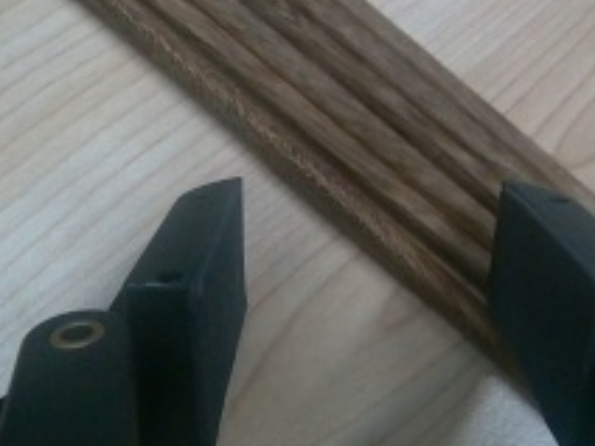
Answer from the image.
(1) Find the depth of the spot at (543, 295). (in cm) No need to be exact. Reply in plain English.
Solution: Maybe 8 centimetres.
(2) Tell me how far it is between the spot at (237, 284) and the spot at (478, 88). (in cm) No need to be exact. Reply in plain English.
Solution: About 7 centimetres, straight-line.
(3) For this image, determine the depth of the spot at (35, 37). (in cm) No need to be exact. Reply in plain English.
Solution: Around 14 centimetres.
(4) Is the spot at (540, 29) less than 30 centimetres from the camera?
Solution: Yes.
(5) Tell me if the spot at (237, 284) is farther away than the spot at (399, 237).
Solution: No.
